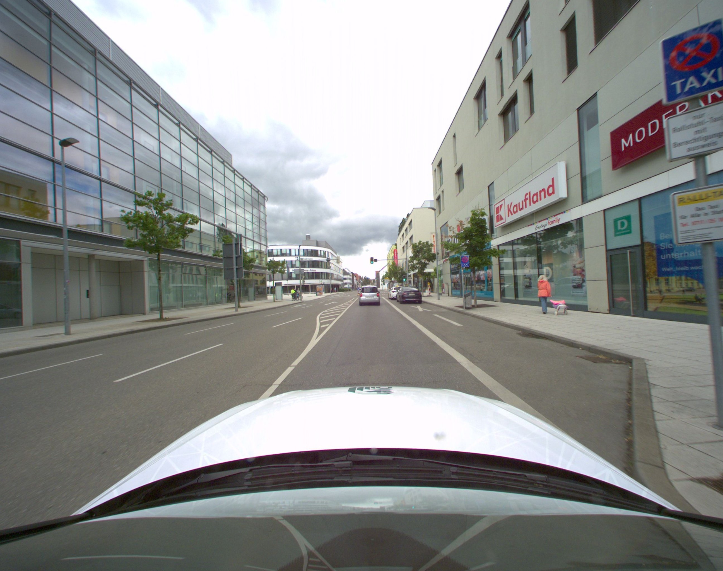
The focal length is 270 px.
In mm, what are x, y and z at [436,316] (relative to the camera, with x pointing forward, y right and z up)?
(12695, 3291, -1515)

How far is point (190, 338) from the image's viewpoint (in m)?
8.96

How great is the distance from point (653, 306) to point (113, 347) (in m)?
16.4

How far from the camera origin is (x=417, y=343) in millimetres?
6859

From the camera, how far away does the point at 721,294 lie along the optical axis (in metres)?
6.50

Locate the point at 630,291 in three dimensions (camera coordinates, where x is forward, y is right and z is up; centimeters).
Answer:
(855, 835, -23)

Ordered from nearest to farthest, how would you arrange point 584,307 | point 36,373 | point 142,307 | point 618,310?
point 36,373 → point 618,310 → point 584,307 → point 142,307

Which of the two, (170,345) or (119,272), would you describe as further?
(119,272)

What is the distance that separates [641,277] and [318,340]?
997cm

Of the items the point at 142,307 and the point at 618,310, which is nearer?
the point at 618,310

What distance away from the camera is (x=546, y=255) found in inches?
601

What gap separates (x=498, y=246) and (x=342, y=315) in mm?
11244

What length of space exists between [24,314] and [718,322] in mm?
25492

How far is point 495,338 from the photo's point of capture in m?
7.30

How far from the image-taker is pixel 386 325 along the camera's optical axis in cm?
1021

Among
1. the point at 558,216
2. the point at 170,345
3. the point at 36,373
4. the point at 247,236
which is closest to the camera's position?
the point at 36,373

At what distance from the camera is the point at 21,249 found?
42.0 feet

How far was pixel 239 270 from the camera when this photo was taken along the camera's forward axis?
69.1 ft

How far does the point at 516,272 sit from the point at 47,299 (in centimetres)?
2778

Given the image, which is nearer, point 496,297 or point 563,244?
point 563,244

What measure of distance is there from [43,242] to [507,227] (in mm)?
24997

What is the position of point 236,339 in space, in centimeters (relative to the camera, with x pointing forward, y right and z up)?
(816, -392, -165)

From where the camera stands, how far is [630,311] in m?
8.71
